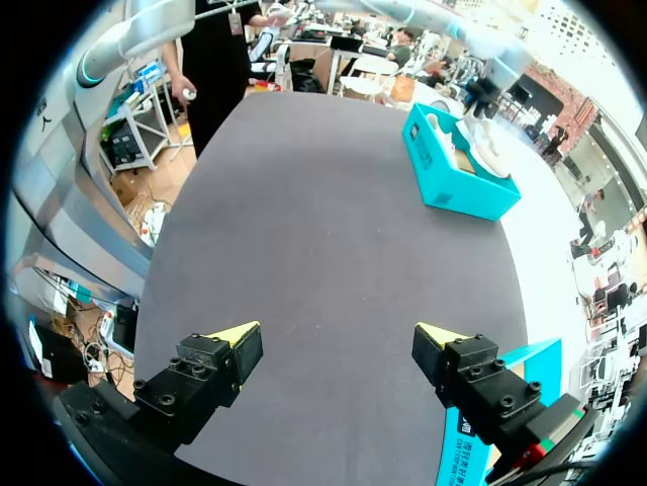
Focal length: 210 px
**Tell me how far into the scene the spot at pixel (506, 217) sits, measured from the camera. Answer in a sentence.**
That's 0.598 meters.

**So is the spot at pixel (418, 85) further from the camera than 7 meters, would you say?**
No.

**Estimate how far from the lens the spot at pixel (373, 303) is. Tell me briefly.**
0.386 meters from the camera.

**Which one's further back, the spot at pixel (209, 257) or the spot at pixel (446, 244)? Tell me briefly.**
Looks like the spot at pixel (446, 244).

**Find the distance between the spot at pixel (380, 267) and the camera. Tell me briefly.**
0.421 meters or so.

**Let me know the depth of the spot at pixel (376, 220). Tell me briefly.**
0.474 meters or so.

